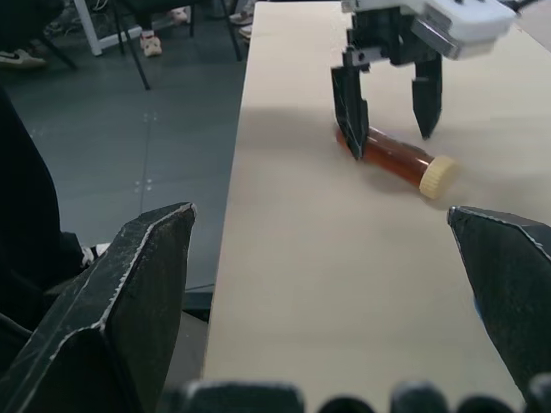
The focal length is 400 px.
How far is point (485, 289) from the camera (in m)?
0.09
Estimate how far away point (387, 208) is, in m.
0.29
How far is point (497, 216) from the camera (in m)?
0.08
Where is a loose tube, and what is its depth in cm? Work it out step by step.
Position in the image: (398, 156)
Opposite edges: (365, 148), (451, 182)
Apparent size = √((451 - 365)² + (182 - 148)²) = 92 px
Real size ≈ 7.0 cm
Depth = focal length · real size / apparent size = 400 · 7.0 / 92 = 30.4 cm
